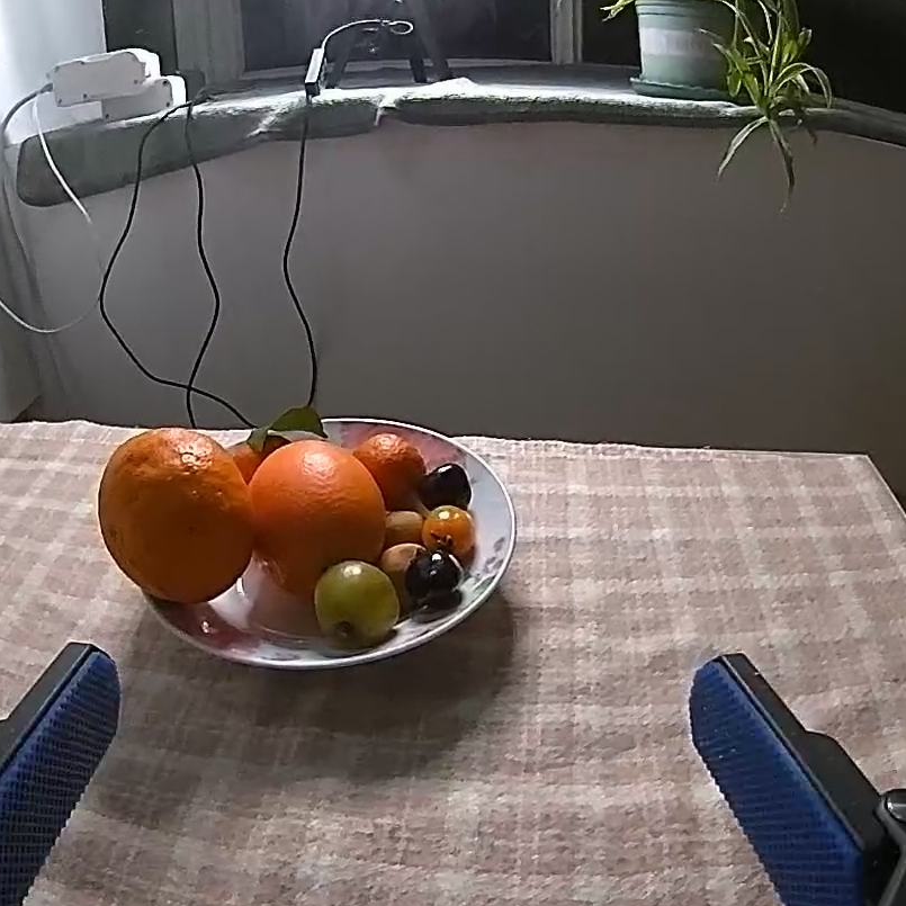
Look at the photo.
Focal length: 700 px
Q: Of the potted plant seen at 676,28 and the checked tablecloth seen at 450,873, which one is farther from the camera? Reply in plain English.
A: The potted plant, I'd say.
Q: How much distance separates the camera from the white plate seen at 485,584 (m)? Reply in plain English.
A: Close to 0.283 metres.
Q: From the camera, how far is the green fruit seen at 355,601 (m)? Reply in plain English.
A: 0.261 metres from the camera.
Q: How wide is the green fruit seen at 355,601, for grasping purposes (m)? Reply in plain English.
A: Roughly 0.034 metres.
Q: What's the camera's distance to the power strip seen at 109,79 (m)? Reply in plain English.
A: It's about 0.606 metres away.
